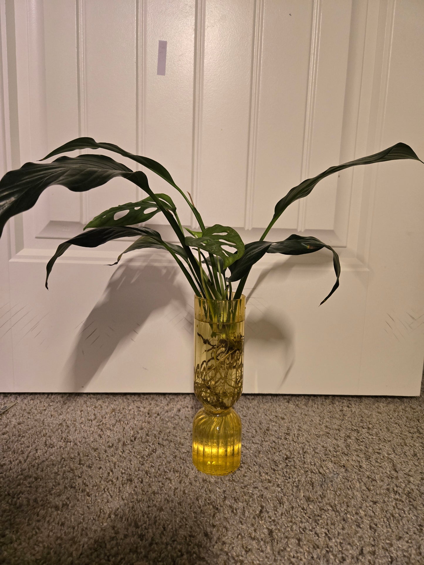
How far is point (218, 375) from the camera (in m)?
0.612
